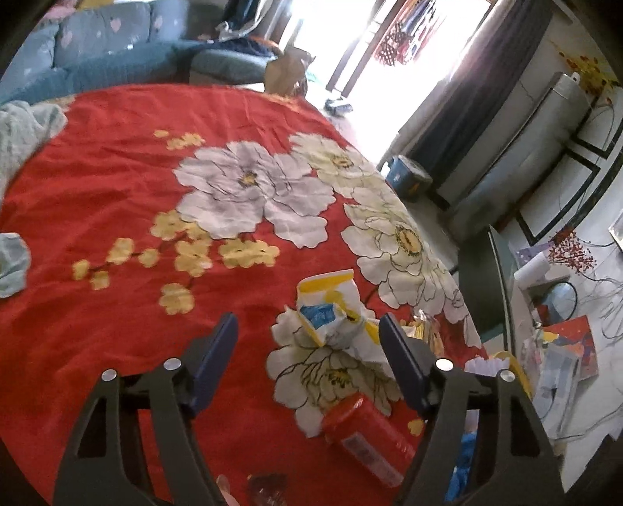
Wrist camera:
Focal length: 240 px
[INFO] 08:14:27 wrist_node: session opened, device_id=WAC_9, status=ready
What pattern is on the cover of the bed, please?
Large and small flowers

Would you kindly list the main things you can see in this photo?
There is a bed, a blue sofa, a crumpled wrapper, a dark curtain, a cluttered side table and two black gripper fingers.

How far off is the surface at (507, 174) from whoever took this picture? Give it in millimetres. Format: JSON
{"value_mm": 1181}

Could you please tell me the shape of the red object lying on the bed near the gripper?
Roughly cylindrical, like a can

Report the depth value at the red floral cloth located at (117, 186). Give it in millimetres. Format: JSON
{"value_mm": 150}

Is the surface at (488, 348) nearer the camera than the surface at (322, 278) is? Format: JSON
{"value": false}

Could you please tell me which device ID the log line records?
WAC_9

Depth estimate for the crumpled yellow-white wrapper located at (330, 311), please. Give it in millimetres. Format: JSON
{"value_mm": 143}

